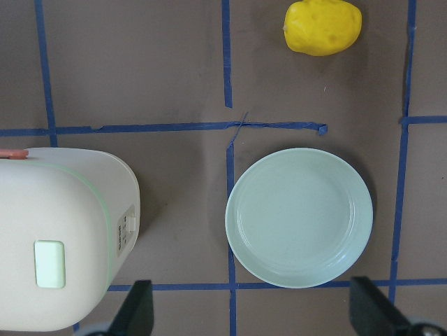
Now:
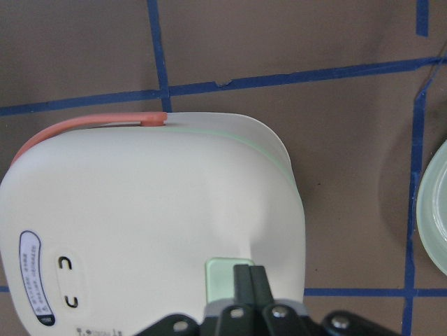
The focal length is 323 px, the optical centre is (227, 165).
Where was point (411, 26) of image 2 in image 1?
[221, 101]
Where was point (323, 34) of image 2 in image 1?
[165, 100]
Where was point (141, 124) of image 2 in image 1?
[8, 157]
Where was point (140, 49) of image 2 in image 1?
[34, 98]
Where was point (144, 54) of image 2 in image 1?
[38, 103]
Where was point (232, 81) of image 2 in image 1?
[103, 127]
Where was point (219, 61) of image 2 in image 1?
[93, 112]
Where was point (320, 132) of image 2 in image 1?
[165, 167]
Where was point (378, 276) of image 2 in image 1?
[211, 273]
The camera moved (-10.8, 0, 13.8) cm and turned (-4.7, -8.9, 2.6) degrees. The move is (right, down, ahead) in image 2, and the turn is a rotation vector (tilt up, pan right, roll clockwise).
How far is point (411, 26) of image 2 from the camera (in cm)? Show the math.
Match in image 1: (221, 101)
Lens distortion: small
With the camera's turn undone = (221, 101) rotated by (4.7, 8.9, -2.6) degrees = (268, 71)
Shift in x = 268 - 411 = -143 px
Pixels from centre = 268 - 227 = 41 px
Depth = (focal length * move right - pixels from centre * move ahead) / shift = (323 * (-10.8) - 41 * 13.8) / (-143) = (-3488.4 - 565.8) / (-143) = -4054.2 / (-143) = 28.4 cm
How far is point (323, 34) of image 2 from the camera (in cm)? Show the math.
Match in image 1: (165, 100)
Lens distortion: small
With the camera's turn undone = (165, 100) rotated by (4.7, 8.9, -2.6) degrees = (212, 75)
Shift in x = 212 - 323 = -111 px
Pixels from centre = 212 - 227 = -15 px
Depth = (focal length * move right - pixels from centre * move ahead) / shift = (323 * (-10.8) - (-15) * 13.8) / (-111) = (-3488.4 - (-207)) / (-111) = -3281.4 / (-111) = 29.6 cm
